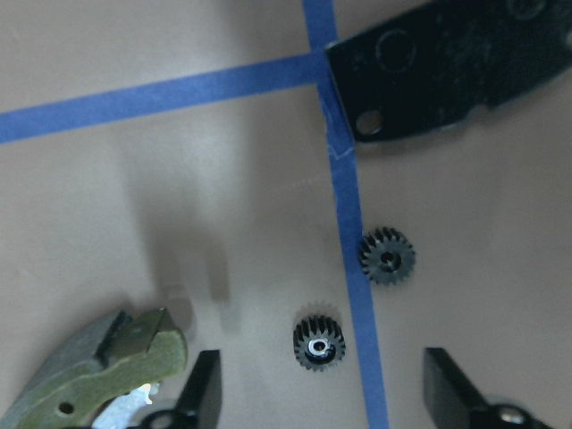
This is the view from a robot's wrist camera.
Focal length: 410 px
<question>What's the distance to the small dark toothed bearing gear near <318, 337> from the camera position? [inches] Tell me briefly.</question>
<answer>6.8 inches.</answer>
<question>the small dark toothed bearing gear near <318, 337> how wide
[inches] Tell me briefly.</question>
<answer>Close to 0.8 inches.</answer>
